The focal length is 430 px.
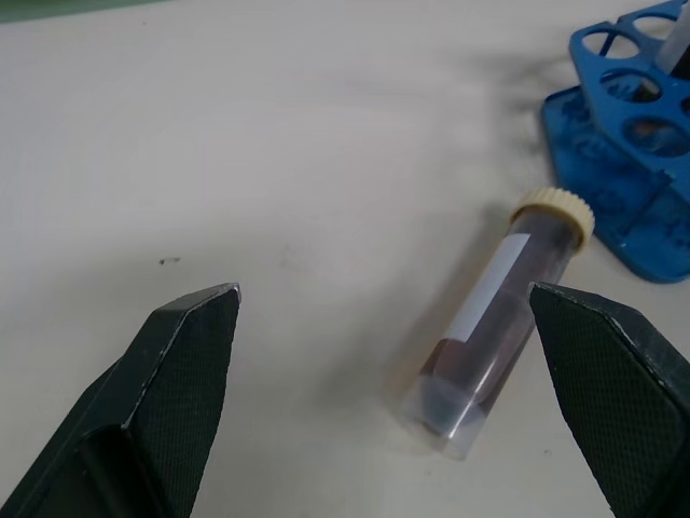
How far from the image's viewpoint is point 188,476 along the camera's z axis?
0.229 ft

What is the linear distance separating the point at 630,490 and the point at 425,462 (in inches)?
3.55

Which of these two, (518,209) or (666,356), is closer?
(666,356)

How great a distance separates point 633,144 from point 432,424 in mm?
148

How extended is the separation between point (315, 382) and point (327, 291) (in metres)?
0.041

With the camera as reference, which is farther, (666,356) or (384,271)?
(384,271)

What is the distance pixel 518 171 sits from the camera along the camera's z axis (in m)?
0.227

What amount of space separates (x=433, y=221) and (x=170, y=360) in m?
0.162

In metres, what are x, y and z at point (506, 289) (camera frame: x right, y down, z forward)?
(0.061, 0.011, 0.163)

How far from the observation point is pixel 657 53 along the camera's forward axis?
0.684 ft

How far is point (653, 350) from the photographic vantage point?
6.6 cm

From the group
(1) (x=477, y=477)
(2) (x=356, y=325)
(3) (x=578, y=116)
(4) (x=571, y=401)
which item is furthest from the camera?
(3) (x=578, y=116)

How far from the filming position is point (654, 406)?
6.1 centimetres

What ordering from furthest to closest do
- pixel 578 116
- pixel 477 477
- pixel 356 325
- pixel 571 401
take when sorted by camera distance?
1. pixel 578 116
2. pixel 356 325
3. pixel 477 477
4. pixel 571 401

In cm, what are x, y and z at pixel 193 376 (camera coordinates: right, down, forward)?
(-2.6, 2.0, 7.4)

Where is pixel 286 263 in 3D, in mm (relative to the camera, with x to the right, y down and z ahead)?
(-27, 2, 196)

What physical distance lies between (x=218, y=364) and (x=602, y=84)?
224mm

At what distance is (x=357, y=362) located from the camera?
17.0 cm

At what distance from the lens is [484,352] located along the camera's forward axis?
150 mm

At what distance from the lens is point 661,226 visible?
0.198 meters

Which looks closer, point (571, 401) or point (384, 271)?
point (571, 401)

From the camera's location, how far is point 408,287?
7.43 inches

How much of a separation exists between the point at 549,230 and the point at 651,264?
0.055 metres
